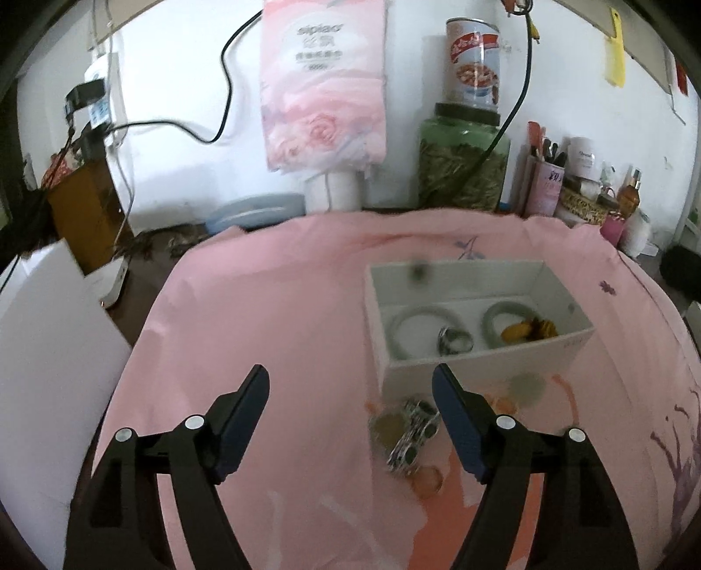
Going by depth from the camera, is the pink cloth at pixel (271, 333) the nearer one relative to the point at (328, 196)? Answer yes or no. Yes
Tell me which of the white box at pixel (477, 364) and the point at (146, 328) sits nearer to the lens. The white box at pixel (477, 364)
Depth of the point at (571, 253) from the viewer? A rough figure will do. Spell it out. Thirty centimetres
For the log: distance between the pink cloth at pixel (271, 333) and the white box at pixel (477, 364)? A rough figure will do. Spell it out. Sixteen centimetres
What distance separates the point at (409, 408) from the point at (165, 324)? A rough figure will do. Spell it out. Twenty-three centimetres
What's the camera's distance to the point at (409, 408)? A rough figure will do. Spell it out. Seventeen centimetres
